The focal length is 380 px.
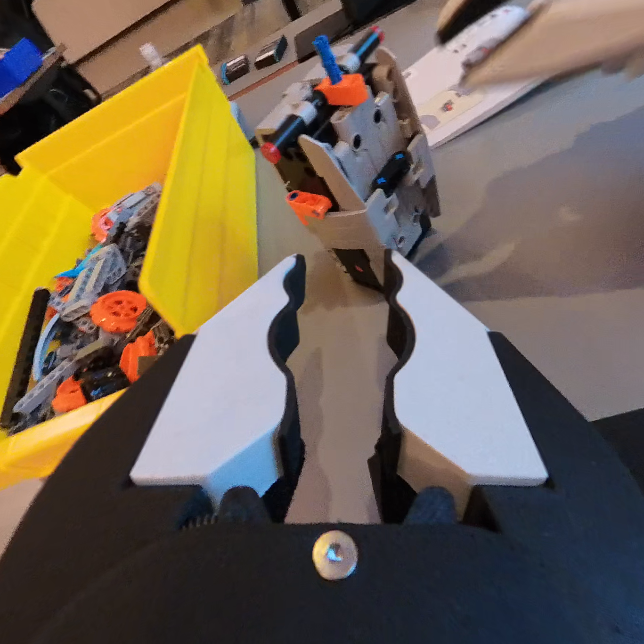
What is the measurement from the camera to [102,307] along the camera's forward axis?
287 millimetres

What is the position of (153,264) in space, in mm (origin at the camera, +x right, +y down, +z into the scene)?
(-66, -25, 156)

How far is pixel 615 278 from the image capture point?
16.6cm

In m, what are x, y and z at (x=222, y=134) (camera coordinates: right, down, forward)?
(-0.077, -0.151, 0.292)

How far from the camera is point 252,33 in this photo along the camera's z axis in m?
3.08

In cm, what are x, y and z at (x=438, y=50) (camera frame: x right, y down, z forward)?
(10.7, -25.0, 31.6)

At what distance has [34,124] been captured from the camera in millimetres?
1871

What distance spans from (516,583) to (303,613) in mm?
26

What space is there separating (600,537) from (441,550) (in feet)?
0.08

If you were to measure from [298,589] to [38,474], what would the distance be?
0.24 m

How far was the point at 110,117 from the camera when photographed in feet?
1.14

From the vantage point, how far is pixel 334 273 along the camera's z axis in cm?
24.9

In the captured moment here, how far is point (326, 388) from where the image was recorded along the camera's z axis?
0.21m

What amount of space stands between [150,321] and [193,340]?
0.21 m

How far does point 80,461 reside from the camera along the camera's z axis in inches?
2.82

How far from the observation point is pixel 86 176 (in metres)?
0.39

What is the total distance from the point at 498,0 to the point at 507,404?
114 millimetres
